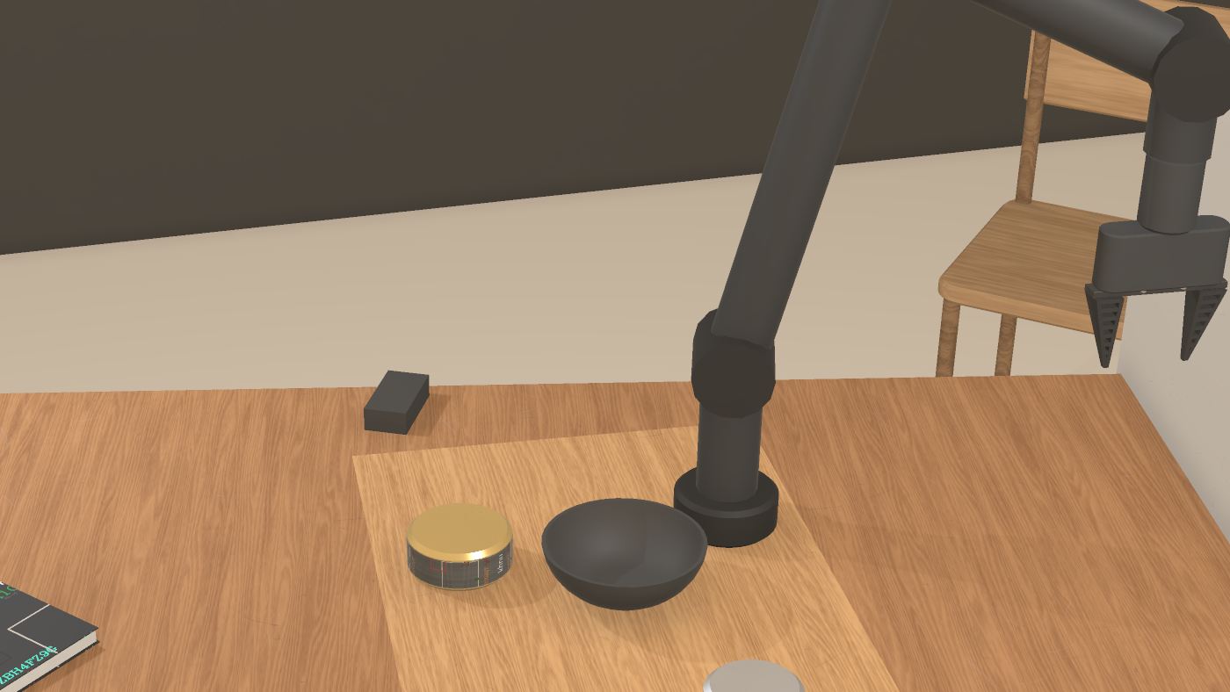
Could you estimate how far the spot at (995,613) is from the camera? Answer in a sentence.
Looking through the camera, the spot at (995,613) is about 1.64 m away.
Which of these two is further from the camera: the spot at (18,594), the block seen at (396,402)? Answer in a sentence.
Measured from the camera, the farther of the spot at (18,594) and the block seen at (396,402) is the block seen at (396,402).
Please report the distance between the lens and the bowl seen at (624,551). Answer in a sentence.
The estimated depth of the bowl seen at (624,551) from the camera is 1.69 m.
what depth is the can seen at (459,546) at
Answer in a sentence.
The z-distance from the camera to the can seen at (459,546) is 1.64 m.
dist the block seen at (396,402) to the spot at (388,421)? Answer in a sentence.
The 3D distance between the block seen at (396,402) and the spot at (388,421) comes to 0.02 m.
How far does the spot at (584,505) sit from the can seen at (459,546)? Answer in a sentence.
A straight line from the can seen at (459,546) to the spot at (584,505) would be 0.11 m long.
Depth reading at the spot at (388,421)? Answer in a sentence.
The image puts the spot at (388,421) at a depth of 1.87 m.
